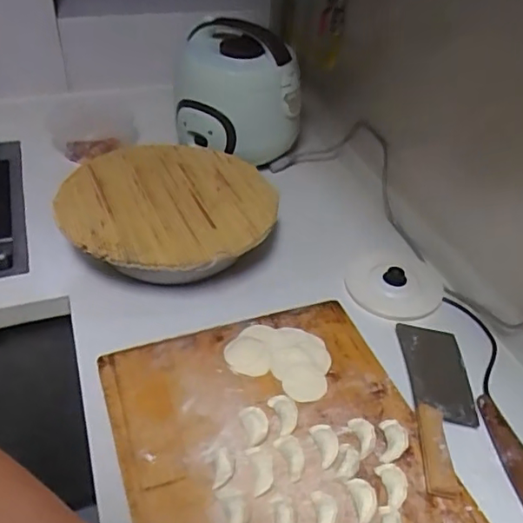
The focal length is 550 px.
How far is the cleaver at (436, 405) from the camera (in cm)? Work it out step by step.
Edges: (422, 328), (455, 495)
Real size ≈ 21.6 cm
Size in pixels = sqrt((455 - 422)^2 + (495 - 328)^2) = 170 px
Depth = focal length * real size / size in pixels = 550 * 21.6 / 170 = 69.9 cm
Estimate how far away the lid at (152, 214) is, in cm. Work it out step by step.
Edges: (54, 200), (278, 210)
Real size ≈ 35.3 cm
Size in pixels = sqrt((278 - 54)^2 + (210 - 200)^2) = 224 px
Depth = focal length * real size / size in pixels = 550 * 35.3 / 224 = 86.7 cm
